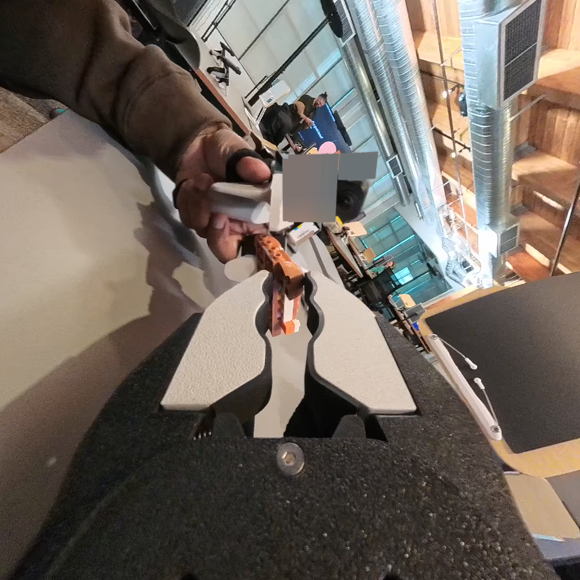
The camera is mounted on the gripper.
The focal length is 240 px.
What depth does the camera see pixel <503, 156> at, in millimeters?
Roughly 2847 millimeters

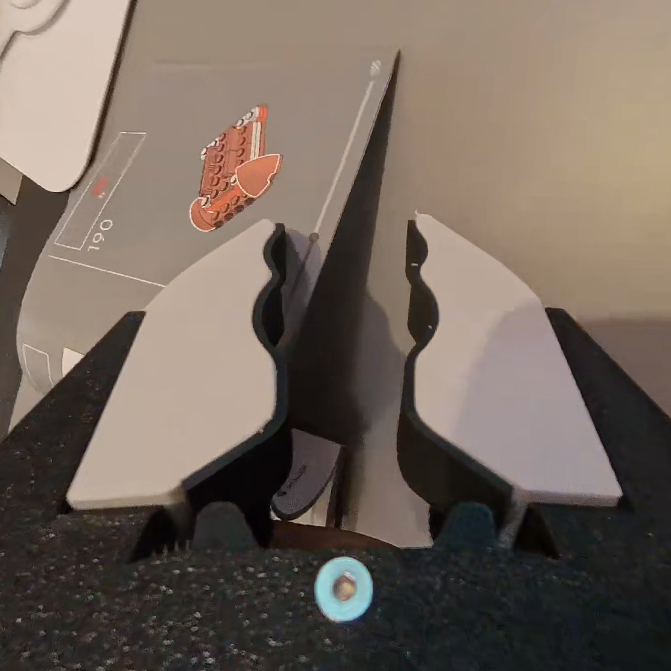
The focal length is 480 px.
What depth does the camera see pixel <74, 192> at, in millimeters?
Roughly 249 millimeters

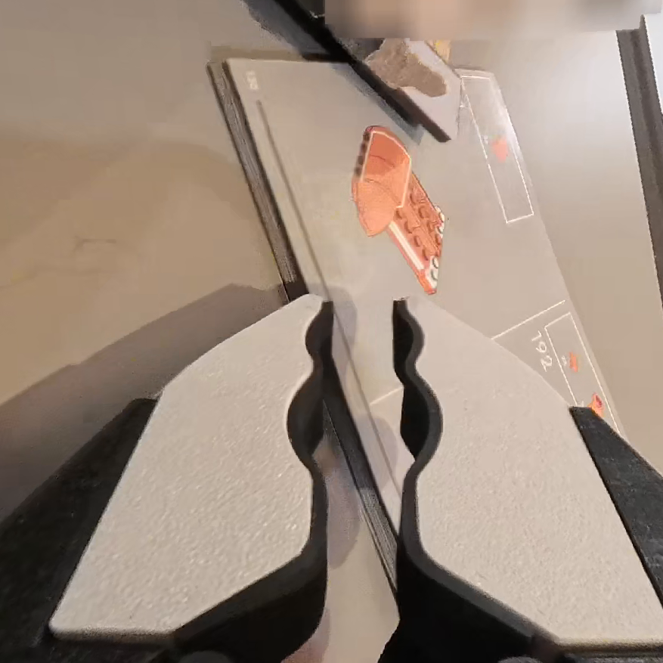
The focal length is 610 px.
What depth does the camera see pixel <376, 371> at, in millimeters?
Roughly 166 millimeters

